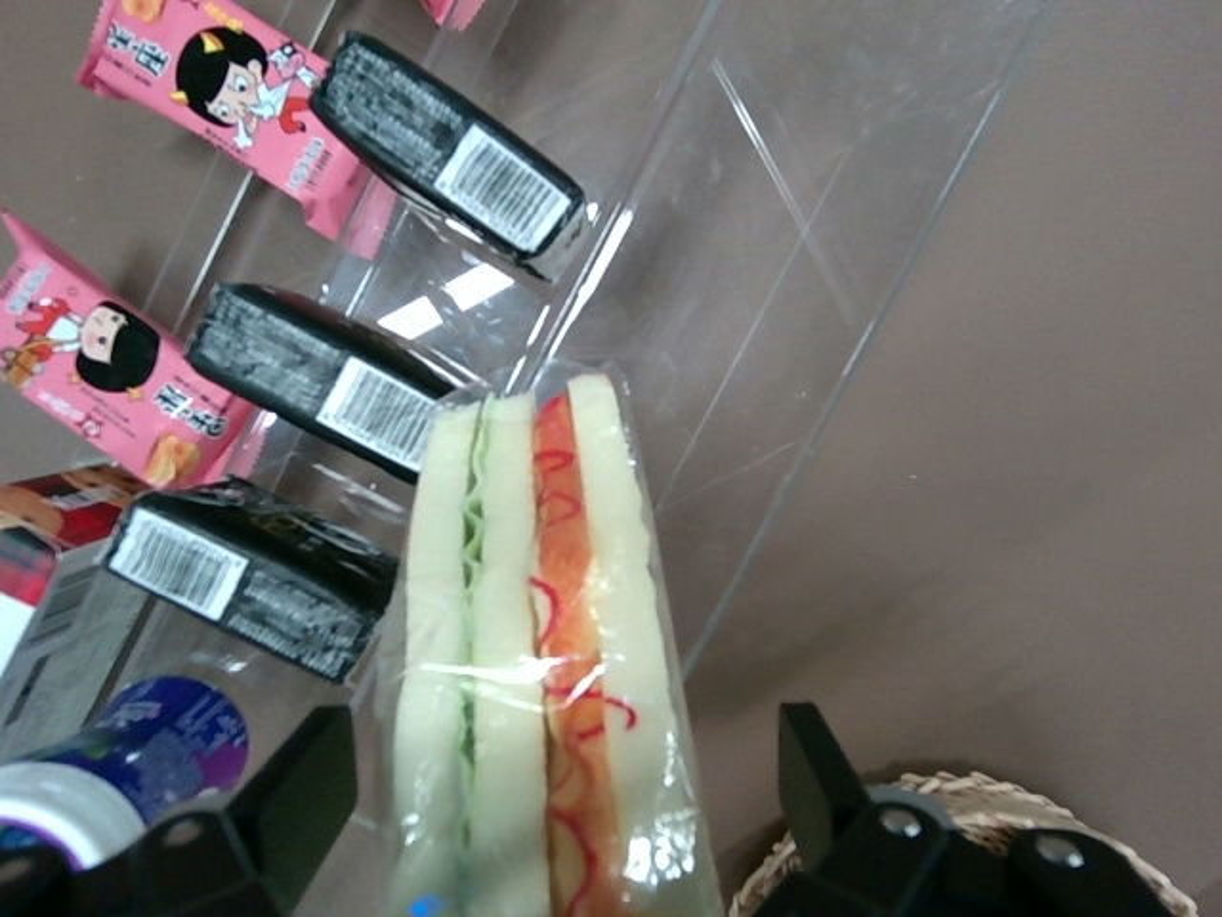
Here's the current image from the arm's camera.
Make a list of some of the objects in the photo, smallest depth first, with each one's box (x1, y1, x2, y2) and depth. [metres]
wrapped sandwich: [386, 374, 724, 917], 0.128 m
black snack package: [309, 32, 586, 281], 0.191 m
black snack package: [185, 285, 472, 483], 0.197 m
black snack package: [103, 478, 397, 682], 0.203 m
purple bottle: [0, 676, 248, 869], 0.221 m
red snack box: [0, 464, 145, 758], 0.252 m
pink snack package: [78, 0, 369, 239], 0.260 m
pink snack package: [0, 212, 254, 487], 0.268 m
woven basket: [729, 772, 1197, 917], 0.303 m
clear plastic container: [128, 0, 1054, 915], 0.333 m

